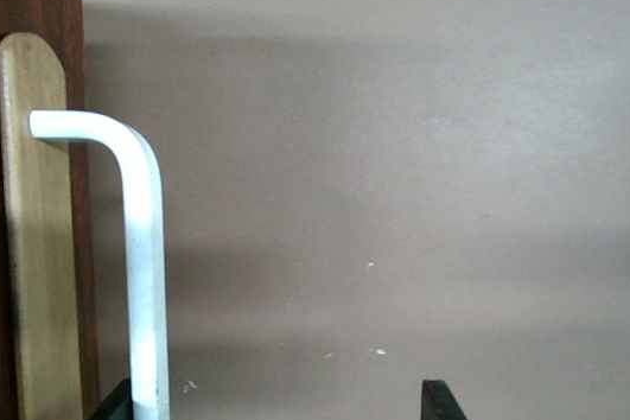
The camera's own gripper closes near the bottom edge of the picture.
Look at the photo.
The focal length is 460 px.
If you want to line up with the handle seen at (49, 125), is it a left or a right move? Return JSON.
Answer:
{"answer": "left"}
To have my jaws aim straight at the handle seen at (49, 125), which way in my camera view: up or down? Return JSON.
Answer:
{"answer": "up"}
